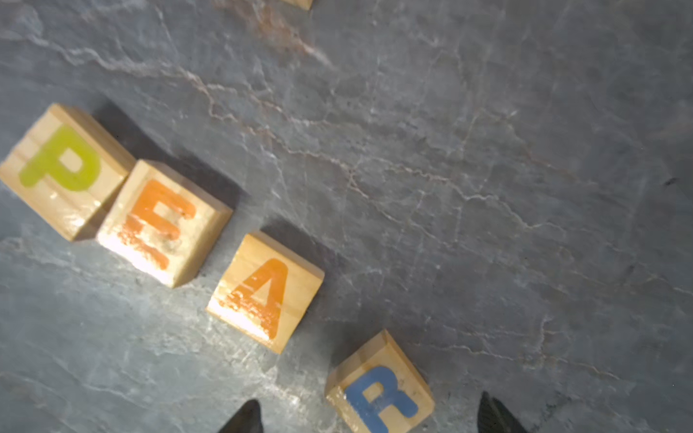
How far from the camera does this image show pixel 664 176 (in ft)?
0.41

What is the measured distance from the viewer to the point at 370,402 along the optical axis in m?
0.11

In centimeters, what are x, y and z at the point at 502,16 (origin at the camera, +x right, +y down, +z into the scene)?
(5.8, -6.9, 12.2)

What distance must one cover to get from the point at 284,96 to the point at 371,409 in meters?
0.11

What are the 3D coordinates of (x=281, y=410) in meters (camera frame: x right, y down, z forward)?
(-0.026, 0.072, 0.128)

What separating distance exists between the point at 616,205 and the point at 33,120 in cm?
22.1

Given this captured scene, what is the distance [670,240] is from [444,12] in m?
0.12

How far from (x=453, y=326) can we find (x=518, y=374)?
34 mm

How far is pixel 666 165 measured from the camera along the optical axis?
0.406ft

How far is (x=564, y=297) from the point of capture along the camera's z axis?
0.13 metres

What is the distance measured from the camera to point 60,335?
0.13 meters

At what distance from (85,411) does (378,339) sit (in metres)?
0.12

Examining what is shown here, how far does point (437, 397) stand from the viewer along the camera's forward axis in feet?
0.42

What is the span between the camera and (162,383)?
5.01 inches

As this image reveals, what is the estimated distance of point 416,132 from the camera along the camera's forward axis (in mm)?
123

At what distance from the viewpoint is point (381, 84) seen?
0.403 ft

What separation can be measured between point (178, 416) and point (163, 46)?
129 mm

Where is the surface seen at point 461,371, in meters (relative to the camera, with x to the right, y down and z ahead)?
(0.047, 0.059, 0.127)
